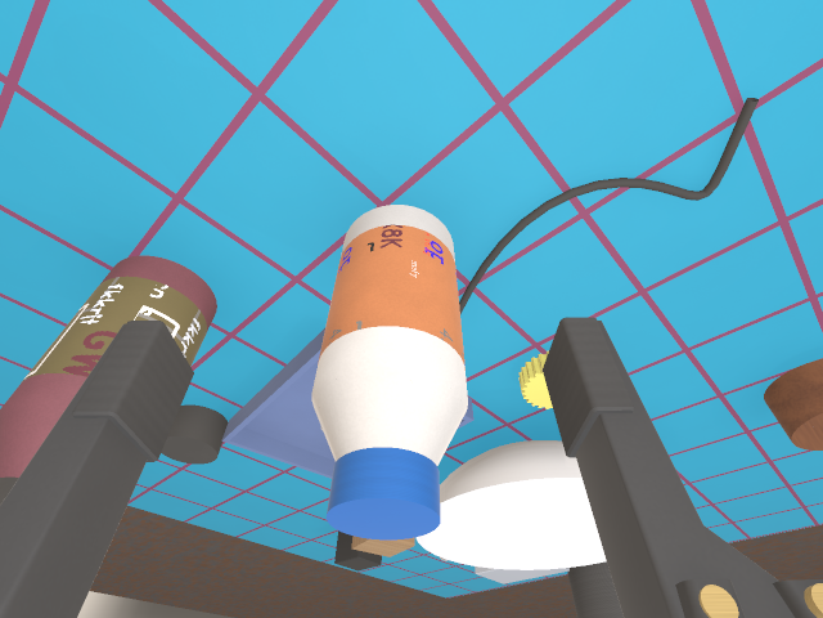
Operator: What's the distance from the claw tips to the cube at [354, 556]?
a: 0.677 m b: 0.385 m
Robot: b
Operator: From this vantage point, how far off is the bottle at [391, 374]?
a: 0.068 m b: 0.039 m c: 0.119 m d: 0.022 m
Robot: c
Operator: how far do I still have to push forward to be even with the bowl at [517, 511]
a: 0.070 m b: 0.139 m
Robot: a
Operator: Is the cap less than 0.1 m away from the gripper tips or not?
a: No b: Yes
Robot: a
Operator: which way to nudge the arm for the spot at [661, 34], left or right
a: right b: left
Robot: a
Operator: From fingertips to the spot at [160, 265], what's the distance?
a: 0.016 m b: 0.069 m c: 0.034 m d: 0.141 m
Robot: d
